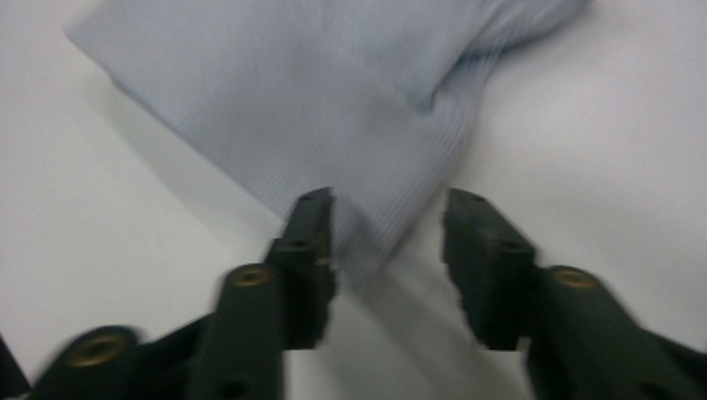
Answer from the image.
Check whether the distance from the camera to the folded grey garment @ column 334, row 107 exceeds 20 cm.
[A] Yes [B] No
[B]
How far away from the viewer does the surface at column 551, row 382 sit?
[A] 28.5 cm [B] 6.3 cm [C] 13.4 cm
[B]
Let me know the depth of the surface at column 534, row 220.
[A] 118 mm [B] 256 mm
[A]
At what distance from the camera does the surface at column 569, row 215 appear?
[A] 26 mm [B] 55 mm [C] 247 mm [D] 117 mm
[D]
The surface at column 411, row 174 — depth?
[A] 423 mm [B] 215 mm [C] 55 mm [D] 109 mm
[D]
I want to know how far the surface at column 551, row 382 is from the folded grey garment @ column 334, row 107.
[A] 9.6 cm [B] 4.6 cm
[A]
